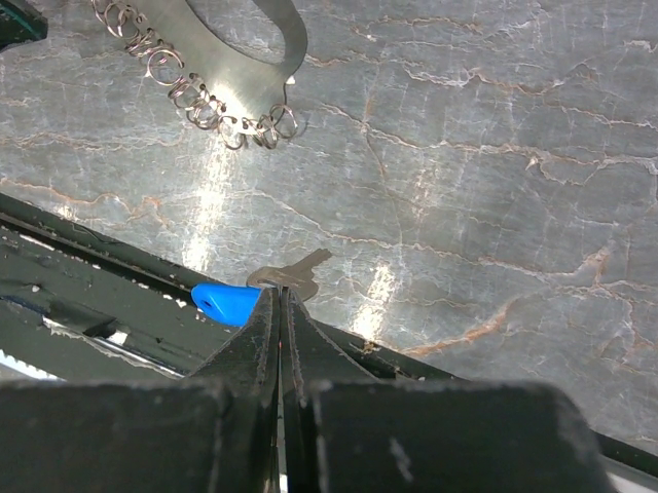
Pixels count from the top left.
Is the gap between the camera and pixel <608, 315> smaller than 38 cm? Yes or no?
Yes.
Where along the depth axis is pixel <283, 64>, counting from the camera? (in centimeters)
28.0 cm.
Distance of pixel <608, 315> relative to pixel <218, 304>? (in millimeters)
258 mm.
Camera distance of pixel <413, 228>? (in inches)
11.7 in.
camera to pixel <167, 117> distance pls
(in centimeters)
29.7 cm.
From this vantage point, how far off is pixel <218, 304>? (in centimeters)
16.4 cm.
